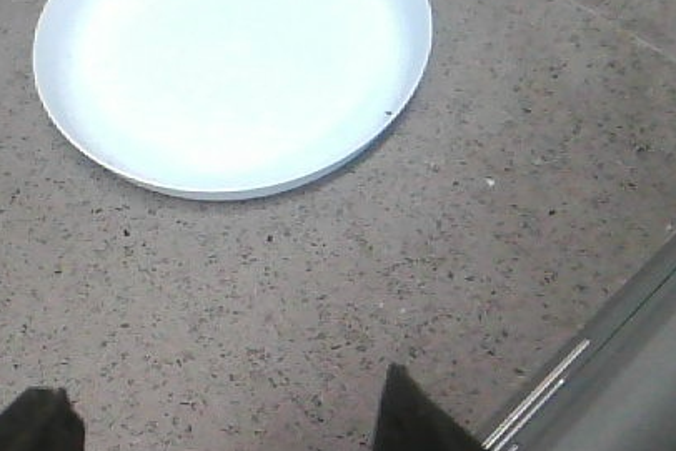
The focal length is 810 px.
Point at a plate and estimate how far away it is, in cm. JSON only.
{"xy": [233, 44], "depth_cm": 39.2}
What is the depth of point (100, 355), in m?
0.321
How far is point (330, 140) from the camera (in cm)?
35.5
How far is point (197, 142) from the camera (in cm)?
36.4
